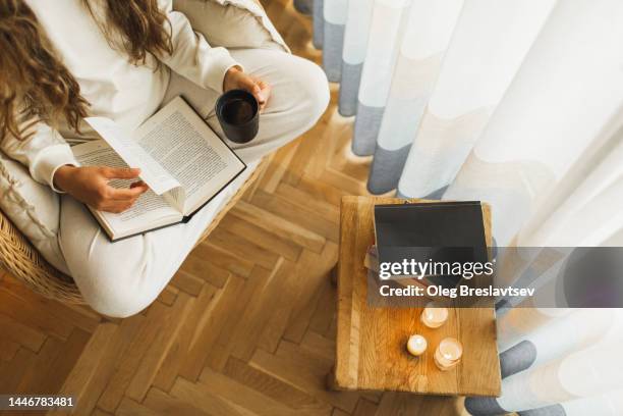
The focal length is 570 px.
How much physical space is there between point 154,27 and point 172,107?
16 cm

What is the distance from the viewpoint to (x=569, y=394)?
0.93 meters

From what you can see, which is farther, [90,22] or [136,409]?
[136,409]

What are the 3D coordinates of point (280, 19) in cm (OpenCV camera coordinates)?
(-9, -57, 172)

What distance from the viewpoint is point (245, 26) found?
1138 mm

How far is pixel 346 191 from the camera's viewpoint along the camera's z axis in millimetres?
1514

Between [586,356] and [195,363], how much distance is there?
2.79ft

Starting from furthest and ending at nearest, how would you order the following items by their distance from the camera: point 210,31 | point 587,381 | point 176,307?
point 176,307 → point 210,31 → point 587,381

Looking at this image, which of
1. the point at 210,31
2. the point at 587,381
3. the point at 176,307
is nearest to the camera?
the point at 587,381

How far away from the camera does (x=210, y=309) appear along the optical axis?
1.40 m

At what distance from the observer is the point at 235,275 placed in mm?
1428

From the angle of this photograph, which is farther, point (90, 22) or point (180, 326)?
point (180, 326)

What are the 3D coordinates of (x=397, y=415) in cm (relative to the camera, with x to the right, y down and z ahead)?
(20, 48, 131)

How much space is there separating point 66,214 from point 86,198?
0.25 ft

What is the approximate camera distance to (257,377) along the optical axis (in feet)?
4.39

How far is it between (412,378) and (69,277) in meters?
0.67

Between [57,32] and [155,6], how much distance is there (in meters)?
0.18

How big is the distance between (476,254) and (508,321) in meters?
0.20

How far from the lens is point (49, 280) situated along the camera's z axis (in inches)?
41.0

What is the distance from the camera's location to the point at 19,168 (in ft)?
3.23

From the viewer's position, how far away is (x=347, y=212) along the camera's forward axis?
107cm

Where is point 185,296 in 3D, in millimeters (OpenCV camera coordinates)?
(-311, 218, 1407)

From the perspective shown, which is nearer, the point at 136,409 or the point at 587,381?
the point at 587,381
